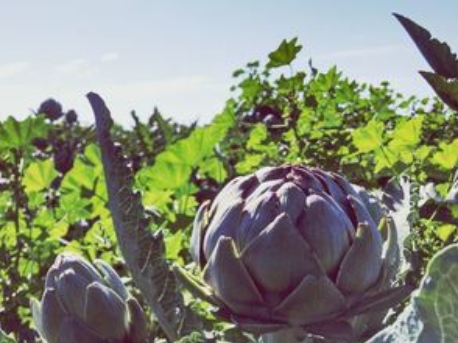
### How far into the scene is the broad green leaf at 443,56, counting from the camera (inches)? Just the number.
30.4

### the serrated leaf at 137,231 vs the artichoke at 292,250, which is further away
serrated leaf

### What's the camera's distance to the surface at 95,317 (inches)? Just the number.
31.1

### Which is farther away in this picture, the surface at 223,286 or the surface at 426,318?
surface at 223,286

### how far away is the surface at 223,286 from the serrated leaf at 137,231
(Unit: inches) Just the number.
4.9

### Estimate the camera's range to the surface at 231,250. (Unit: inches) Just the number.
28.3

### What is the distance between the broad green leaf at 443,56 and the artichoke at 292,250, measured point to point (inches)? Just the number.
5.8

